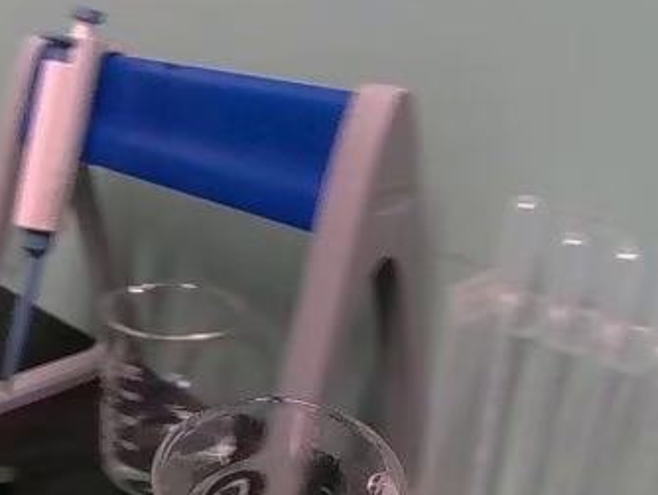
Q: What's the z-distance of pixel column 357, row 204 from the camera?
a) 0.352 m
b) 0.238 m
c) 0.162 m
d) 0.519 m
A: a)
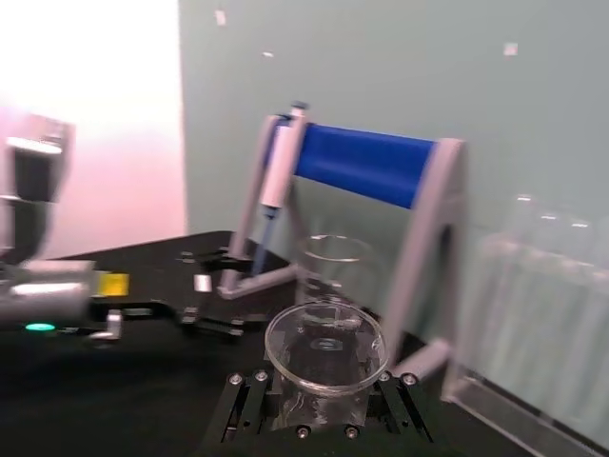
Q: What's the z-distance of pixel column 584, row 49 from the camera?
a) 0.324 m
b) 0.148 m
A: a)
